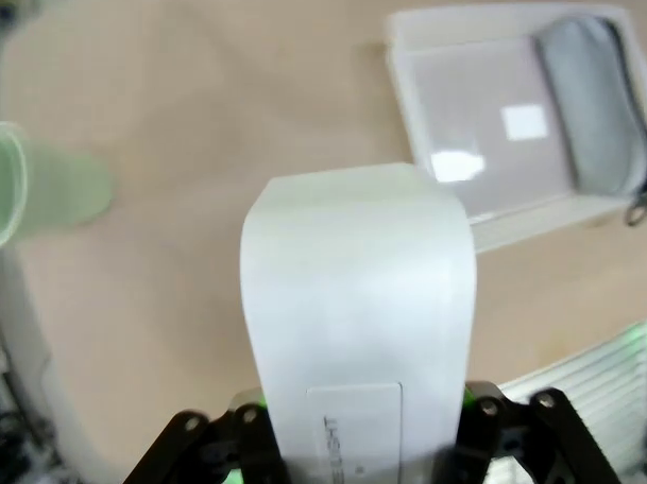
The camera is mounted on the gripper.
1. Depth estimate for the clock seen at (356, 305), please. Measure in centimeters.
~8.0 cm
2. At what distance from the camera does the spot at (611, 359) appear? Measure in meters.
~0.544 m
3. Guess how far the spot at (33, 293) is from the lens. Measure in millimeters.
~381 mm
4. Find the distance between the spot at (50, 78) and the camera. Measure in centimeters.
~35.3 cm
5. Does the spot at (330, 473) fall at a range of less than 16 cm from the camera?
yes
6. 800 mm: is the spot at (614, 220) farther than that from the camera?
no
